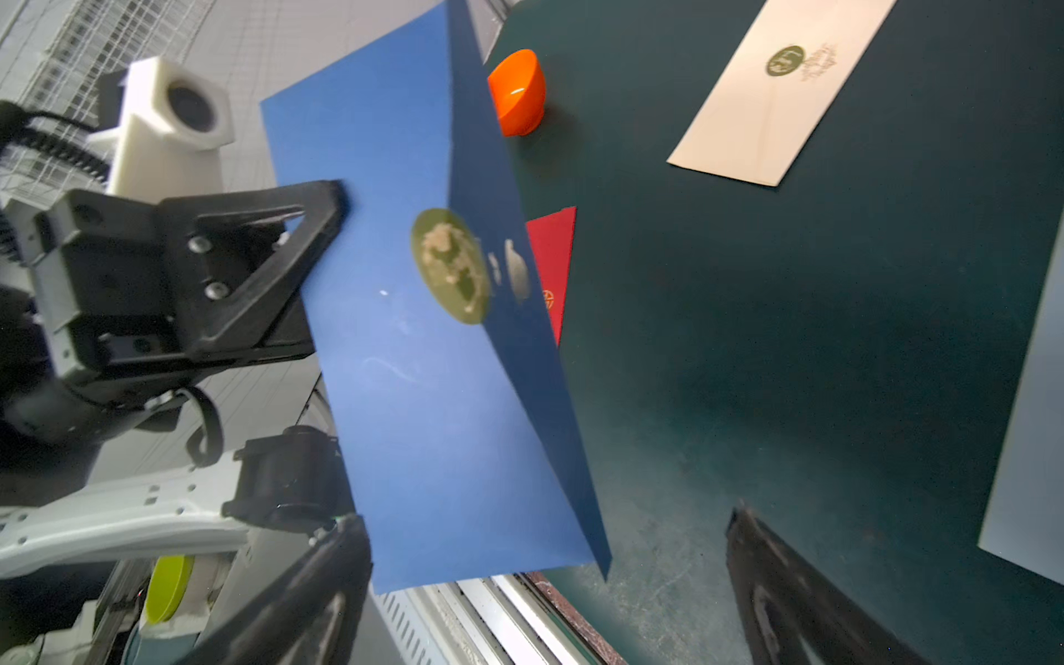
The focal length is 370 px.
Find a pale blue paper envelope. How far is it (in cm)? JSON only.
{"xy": [445, 379], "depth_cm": 13.7}
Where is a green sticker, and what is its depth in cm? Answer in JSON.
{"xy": [788, 59], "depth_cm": 33.2}
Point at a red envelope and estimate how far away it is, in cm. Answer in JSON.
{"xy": [552, 229], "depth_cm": 43.9}
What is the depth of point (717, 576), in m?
0.24
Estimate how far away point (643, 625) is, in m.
0.26
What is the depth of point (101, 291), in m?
0.14
